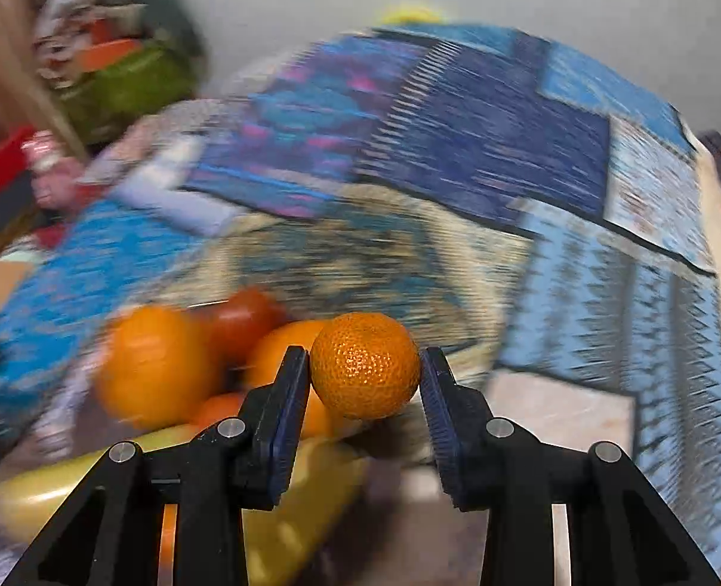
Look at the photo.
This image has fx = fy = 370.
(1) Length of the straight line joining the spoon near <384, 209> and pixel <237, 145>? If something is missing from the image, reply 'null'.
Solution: null
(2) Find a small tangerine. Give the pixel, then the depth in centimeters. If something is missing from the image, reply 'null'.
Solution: <364, 365>, 10.1 cm
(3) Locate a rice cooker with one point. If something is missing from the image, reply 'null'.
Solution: null
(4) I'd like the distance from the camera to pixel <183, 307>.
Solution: 25.2 cm.
